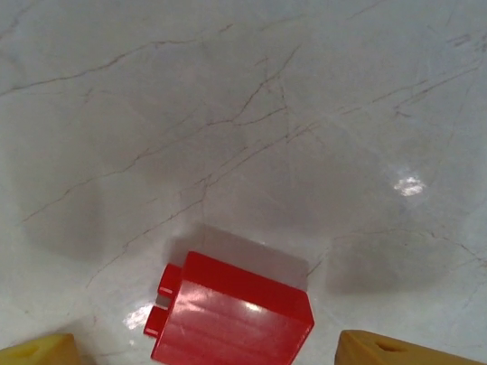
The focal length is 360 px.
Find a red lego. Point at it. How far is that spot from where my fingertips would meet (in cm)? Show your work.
Where the fingertips would meet: at (205, 351), depth ≈ 9.3 cm
Red lego: at (231, 334), depth ≈ 9.8 cm
Ahead = object depth − fingertip depth = 9.8 − 9.3 = 0.5 cm
Right of the fingertips ≈ 0.7 cm
Down from the fingertips ≈ -0.3 cm
Distance = √(ahead² + right² + down²) = √(0.5² + 0.7² + (-0.3)²) = 0.9 cm
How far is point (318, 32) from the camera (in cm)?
8.2
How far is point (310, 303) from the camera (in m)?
0.11
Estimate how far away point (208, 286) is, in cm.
9.5
